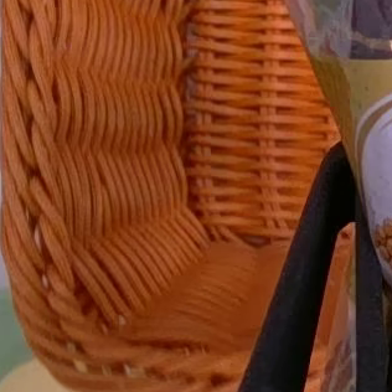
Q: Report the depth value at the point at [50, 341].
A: 20.8 cm
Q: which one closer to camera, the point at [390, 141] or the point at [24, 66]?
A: the point at [390, 141]
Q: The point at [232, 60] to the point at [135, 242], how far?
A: 8.5 cm
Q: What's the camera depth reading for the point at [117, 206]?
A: 24.1 cm
